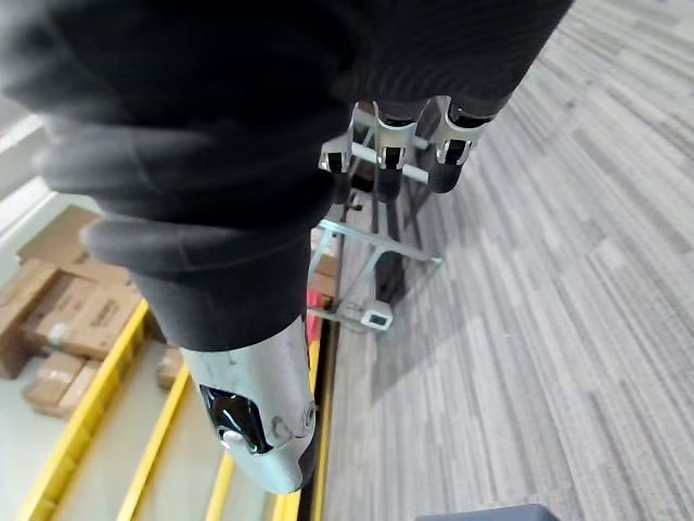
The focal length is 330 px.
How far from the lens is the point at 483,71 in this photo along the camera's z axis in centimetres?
6.2

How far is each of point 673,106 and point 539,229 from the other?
15.04 inches

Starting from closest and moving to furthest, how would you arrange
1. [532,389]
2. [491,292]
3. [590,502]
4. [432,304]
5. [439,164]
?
[439,164], [590,502], [532,389], [491,292], [432,304]

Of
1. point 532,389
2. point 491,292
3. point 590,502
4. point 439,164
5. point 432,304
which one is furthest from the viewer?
point 432,304

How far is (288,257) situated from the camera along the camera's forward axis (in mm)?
66

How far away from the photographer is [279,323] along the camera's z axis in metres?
0.08

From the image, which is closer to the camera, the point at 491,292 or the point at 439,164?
the point at 439,164

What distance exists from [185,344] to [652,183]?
3.194 feet

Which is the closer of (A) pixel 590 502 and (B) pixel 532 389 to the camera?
(A) pixel 590 502

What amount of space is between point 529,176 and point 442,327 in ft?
1.99

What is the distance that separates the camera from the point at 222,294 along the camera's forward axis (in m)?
0.06

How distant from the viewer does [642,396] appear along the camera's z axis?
600 millimetres

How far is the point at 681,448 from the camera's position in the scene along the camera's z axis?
20.43 inches

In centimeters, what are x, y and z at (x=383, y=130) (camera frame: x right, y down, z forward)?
(1.7, -5.4, 12.5)

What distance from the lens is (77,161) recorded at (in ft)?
0.15

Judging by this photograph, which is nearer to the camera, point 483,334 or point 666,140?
point 666,140

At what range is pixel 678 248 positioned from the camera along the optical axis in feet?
2.03

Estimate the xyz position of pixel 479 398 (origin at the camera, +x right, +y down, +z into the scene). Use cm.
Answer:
(42.7, 38.1, 99.3)

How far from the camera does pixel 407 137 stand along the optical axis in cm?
13.5

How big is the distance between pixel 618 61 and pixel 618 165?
32.8cm

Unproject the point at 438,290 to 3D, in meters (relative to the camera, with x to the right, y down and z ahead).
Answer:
(0.425, 0.075, 1.393)

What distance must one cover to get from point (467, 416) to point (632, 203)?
0.71m

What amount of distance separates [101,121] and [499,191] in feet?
4.40
